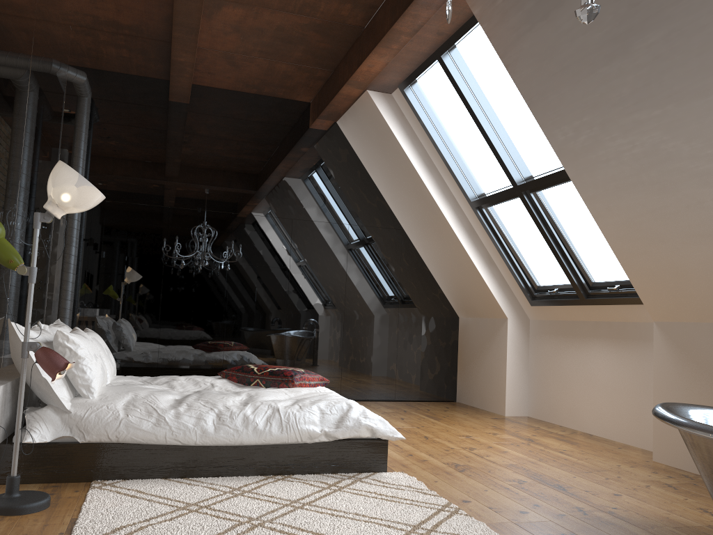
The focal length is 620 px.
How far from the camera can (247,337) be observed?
21.9 ft

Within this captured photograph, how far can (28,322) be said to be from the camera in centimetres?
282

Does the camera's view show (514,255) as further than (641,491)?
Yes

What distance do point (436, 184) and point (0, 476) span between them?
178 inches

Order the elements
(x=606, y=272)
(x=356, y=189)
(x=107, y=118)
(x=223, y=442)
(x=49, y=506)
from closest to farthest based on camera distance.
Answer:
(x=49, y=506)
(x=223, y=442)
(x=606, y=272)
(x=107, y=118)
(x=356, y=189)

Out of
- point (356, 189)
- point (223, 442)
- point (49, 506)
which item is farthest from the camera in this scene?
point (356, 189)

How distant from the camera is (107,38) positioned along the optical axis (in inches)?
223

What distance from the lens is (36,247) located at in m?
2.86

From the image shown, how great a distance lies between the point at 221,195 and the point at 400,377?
2897 mm

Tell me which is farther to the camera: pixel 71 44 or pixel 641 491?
pixel 71 44

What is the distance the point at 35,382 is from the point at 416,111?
13.5 ft

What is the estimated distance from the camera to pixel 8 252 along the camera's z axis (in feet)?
9.19

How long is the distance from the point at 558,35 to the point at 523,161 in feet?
5.03

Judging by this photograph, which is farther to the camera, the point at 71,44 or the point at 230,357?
the point at 230,357

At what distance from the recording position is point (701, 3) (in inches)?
115

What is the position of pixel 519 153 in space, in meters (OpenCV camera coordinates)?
(1.36, -0.95, 5.15)

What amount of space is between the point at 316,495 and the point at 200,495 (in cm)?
57

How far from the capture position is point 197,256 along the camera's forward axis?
6569 millimetres

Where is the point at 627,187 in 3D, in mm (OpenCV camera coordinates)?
(1748, -515, 3991)

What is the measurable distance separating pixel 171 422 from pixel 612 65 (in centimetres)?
318

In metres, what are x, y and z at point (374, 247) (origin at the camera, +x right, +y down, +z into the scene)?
(0.21, -0.23, 7.19)

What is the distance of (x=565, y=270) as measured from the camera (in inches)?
214

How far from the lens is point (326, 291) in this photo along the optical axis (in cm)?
697
